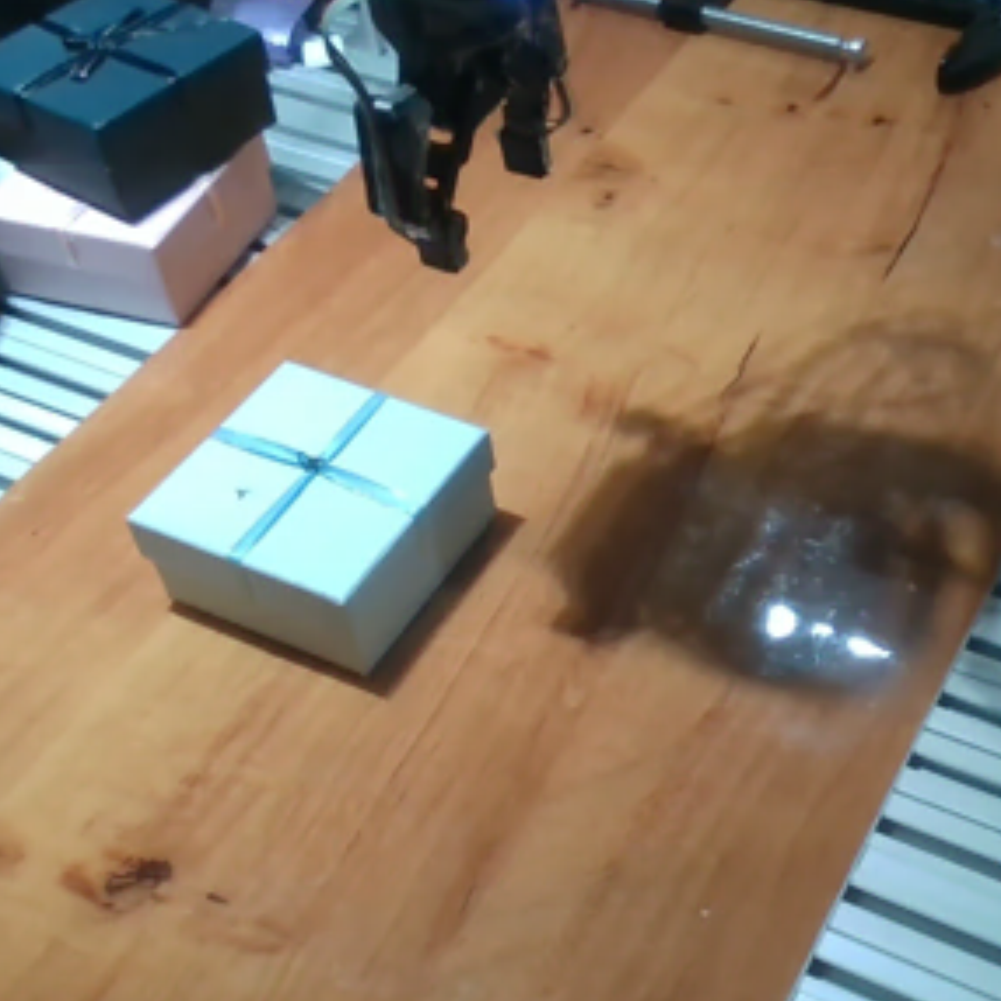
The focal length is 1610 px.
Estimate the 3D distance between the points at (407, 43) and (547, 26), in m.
0.105
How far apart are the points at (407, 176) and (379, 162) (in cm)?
1.5
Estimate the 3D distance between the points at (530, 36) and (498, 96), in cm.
5.0
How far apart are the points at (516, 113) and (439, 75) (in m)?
0.104
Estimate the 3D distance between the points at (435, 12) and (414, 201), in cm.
8.6
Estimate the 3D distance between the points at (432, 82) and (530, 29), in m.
0.099
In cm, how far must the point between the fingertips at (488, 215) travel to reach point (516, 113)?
5.5
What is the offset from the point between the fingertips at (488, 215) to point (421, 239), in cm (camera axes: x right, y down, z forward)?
-2.6, 2.2, -4.9
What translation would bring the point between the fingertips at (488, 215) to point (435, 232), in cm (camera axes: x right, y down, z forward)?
-1.9, 2.0, -5.4
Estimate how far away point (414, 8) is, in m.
0.714
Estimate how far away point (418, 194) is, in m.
0.752
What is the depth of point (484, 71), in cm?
77.3
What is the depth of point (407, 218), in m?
0.757
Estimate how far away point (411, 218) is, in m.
0.756
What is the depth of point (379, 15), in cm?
73.0
